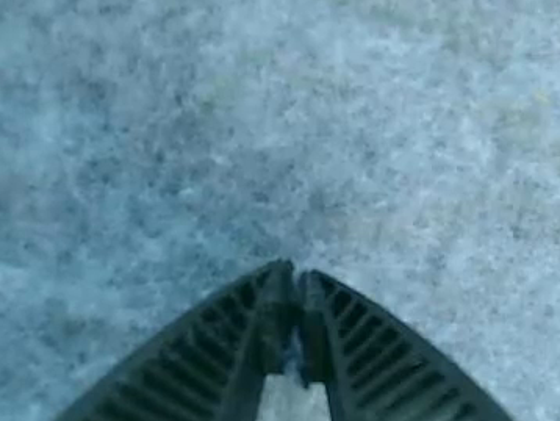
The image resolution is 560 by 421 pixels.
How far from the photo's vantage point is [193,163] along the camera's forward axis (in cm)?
13.5

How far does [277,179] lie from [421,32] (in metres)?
0.041

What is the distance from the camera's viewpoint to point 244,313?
0.370 ft

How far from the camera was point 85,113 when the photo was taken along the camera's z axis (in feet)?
0.443

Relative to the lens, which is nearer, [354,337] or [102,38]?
[354,337]

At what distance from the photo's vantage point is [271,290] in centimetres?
11.6

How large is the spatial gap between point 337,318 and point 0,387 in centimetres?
6.3

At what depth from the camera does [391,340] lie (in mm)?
106

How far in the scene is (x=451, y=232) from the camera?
134 mm

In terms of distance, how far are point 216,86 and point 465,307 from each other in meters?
0.064

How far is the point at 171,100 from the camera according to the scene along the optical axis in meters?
0.135

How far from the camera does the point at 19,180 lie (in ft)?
0.443

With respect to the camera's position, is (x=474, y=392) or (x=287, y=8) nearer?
(x=474, y=392)

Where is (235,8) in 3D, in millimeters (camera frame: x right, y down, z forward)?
(-9, -39, 135)

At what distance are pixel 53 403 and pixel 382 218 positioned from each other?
68 mm

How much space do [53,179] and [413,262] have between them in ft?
0.226

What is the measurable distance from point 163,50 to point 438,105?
0.054 meters

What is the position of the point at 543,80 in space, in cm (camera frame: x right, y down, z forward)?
(5.2, -2.6, 13.5)

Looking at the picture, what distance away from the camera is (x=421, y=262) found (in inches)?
5.28

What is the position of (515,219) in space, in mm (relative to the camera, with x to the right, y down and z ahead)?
(46, 2, 134)

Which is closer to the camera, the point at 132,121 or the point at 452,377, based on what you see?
the point at 452,377
